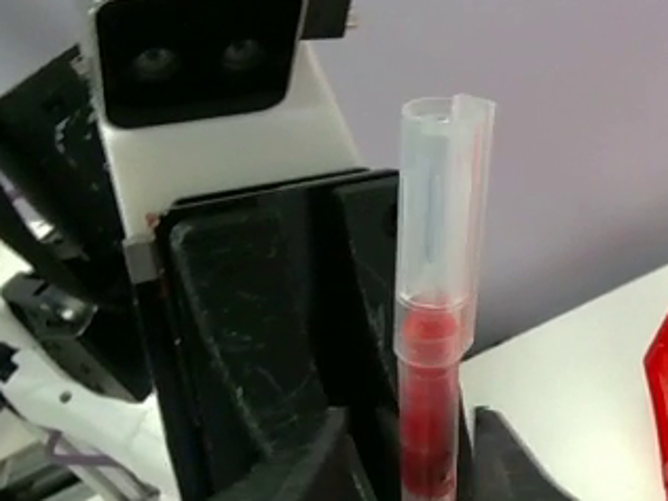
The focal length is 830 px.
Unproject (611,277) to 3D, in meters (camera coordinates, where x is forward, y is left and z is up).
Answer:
(0.736, -0.254, -0.024)

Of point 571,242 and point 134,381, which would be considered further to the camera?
point 571,242

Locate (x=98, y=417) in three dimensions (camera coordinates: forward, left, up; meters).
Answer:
(0.491, 0.135, -0.097)

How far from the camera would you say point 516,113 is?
0.662 meters

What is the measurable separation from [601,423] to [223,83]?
0.471 metres

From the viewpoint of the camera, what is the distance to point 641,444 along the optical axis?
54.2 centimetres

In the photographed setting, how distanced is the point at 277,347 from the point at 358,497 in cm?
3.6

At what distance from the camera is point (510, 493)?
0.315 ft

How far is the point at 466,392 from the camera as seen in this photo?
68.4 centimetres

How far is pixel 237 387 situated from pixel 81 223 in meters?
0.106

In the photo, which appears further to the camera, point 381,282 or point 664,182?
point 664,182

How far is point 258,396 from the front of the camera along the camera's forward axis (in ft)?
0.550

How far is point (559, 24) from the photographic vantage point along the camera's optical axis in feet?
2.071

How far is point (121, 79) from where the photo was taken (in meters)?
0.181

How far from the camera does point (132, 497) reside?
0.759m

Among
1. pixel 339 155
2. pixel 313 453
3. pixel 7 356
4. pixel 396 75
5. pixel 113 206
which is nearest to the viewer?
pixel 313 453

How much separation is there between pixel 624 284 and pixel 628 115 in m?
0.162

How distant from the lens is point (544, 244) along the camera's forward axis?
719 mm

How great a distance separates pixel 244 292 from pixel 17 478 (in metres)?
0.865

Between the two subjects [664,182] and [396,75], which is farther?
[664,182]

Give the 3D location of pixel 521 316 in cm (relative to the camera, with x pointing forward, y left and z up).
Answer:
(75.1, -17.3, -6.0)

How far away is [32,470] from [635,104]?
28.87 inches

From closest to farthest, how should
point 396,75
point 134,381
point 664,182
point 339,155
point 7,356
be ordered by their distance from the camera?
point 339,155 < point 134,381 < point 7,356 < point 396,75 < point 664,182
